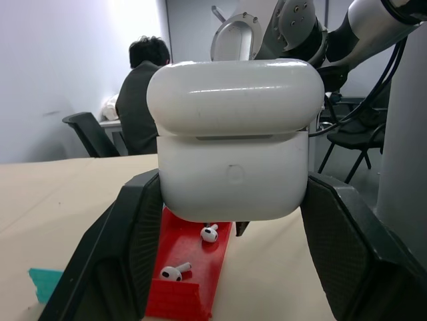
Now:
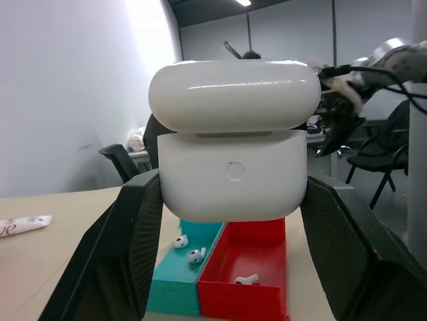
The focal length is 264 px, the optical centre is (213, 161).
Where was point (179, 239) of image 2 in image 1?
hidden
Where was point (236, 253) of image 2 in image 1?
[177, 236]
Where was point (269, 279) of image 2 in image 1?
[204, 267]
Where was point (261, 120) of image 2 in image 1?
moved
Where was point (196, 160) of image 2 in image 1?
moved
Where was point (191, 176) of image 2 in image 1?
moved
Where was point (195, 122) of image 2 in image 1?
moved
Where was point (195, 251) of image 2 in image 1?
hidden
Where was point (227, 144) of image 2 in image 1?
moved
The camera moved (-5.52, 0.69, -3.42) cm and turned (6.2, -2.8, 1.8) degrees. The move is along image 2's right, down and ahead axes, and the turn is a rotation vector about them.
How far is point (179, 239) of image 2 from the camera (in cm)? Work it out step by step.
Match in image 1: hidden, so can't triangulate
Estimated depth ≈ 38.8 cm
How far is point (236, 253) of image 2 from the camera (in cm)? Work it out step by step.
Match in image 1: (177, 236)
Lens distortion: small
Without the rotation = (177, 236) rotated by (-6.2, 2.8, -1.8) degrees = (192, 268)
Shift in x = 192 - 236 = -44 px
Pixels from centre = 192 - 213 = -21 px
Depth = (focal length · move right - pixels from centre · move ahead) / shift = (264 · (-5.52) - (-21) · (-3.42)) / (-44) = (-1457.28 - 71.82) / (-44) = -1529.1 / (-44) = 34.8 cm
